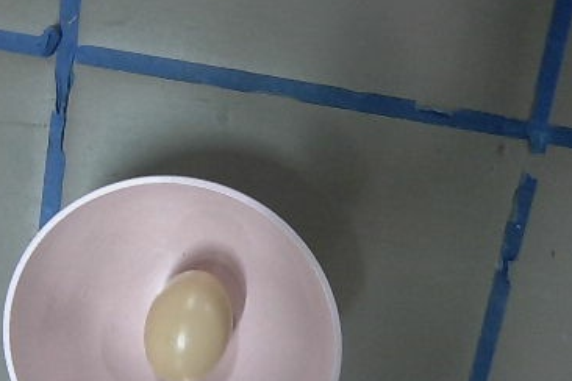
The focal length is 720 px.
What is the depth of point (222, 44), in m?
0.357
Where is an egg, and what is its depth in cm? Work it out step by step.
Position in the image: (188, 322)
Edge pixels: (148, 312), (227, 343)
Size in pixels = sqrt((227 - 148)^2 + (343 - 312)^2) = 85 px
Physical size ≈ 4.1 cm
Depth = focal length * physical size / size in pixels = 720 * 4.1 / 85 = 34.7 cm
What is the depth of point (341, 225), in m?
0.376
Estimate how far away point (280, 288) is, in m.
0.362
